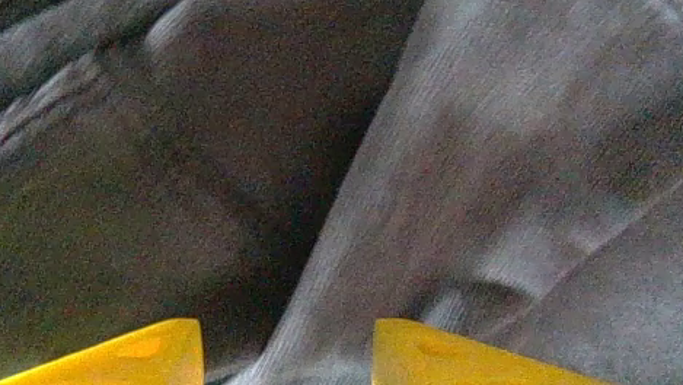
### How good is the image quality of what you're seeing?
It's fairly poor, with a dim, grainy and slightly soft view.

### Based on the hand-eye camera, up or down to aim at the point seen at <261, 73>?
up

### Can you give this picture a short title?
Gripper Over Rumpled Dark Fabric

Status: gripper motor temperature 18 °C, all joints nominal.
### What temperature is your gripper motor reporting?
18 °C

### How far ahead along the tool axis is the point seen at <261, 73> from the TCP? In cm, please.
~3.0 cm

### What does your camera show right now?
I see dark grey, folded fabric filling the view, with my two yellow gripper fingers at the bottom edge.

